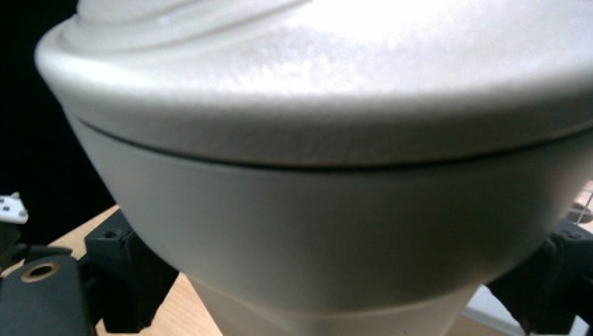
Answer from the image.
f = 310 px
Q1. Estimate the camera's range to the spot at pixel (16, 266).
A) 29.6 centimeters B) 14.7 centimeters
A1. A)

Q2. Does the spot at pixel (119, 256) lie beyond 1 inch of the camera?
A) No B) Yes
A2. B)

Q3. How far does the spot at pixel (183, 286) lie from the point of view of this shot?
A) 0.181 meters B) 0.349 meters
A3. B)

